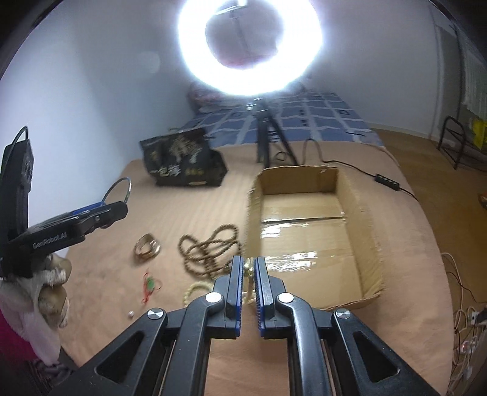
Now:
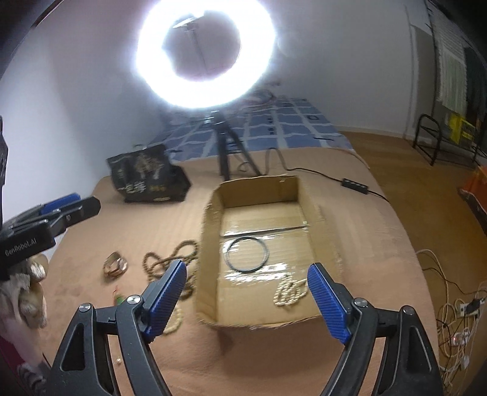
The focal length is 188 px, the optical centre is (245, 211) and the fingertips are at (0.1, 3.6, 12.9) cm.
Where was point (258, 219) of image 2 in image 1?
[297, 207]
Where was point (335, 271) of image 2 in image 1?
[375, 259]
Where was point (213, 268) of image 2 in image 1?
[255, 252]
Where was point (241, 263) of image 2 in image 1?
[283, 248]
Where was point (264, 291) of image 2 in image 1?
[306, 276]
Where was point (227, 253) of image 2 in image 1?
[268, 239]
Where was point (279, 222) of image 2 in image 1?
[318, 211]
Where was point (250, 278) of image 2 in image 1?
[292, 264]
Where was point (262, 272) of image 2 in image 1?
[303, 258]
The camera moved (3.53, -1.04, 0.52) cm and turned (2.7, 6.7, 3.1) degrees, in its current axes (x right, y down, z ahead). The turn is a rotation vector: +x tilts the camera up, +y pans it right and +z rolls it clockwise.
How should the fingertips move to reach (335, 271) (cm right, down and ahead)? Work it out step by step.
Same point in image 1: (375, 259)
Lens distortion: too large to triangulate
Estimated depth: about 20.6 cm
Right of the camera: about 11.3 cm
Down from the camera: about 7.4 cm
From the fingertips = (right, down, depth) - fingertips = (11.3, 7.4, 20.6) - (0.1, 3.6, 12.9) = (11.2, 3.8, 7.7) cm
Between the fingers? no
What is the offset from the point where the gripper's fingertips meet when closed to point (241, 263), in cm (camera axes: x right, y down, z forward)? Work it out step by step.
Same point in image 1: (283, 248)
Lens distortion: small
Corrected for the turn = (283, 248) rotated by (-2.7, -6.7, -3.1) degrees = (263, 255)
Shift in x = 263 - 241 = 22 px
Pixels from centre = 263 - 245 = 18 px
Depth = (focal length * move right - pixels from centre * move ahead) / shift = (188 * 3.53 - 18 * 0.52) / 22 = (663.64 - 9.36) / 22 = 654.28 / 22 = 29.7 cm
Right of the camera = (x - centre x) * depth / focal length = (241 - 245) * 29.7 / 188 = -0.6 cm
Down from the camera = (y - centre y) * depth / focal length = (263 - 211) * 29.7 / 188 = 8.2 cm
From the fingertips = (right, down, depth) - fingertips = (-0.6, 8.2, 29.7) - (0.1, 3.6, 12.9) = (-0.7, 4.6, 16.8) cm
Between the fingers? no
